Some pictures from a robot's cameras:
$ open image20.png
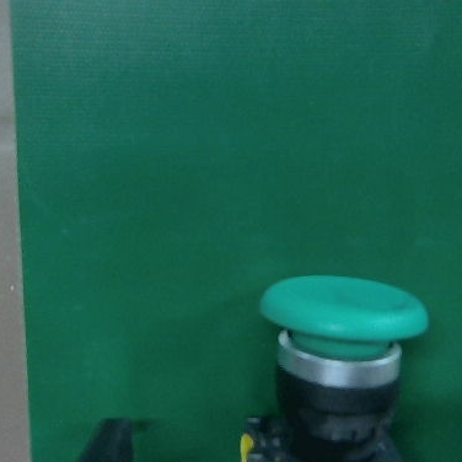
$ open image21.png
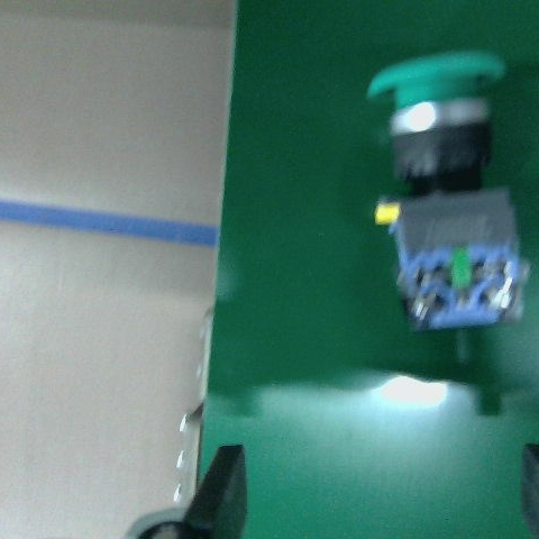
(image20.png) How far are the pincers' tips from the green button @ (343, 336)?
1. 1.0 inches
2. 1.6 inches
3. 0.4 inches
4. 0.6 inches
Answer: 2. 1.6 inches
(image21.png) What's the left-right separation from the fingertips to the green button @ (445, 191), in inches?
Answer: 0.7 inches right.
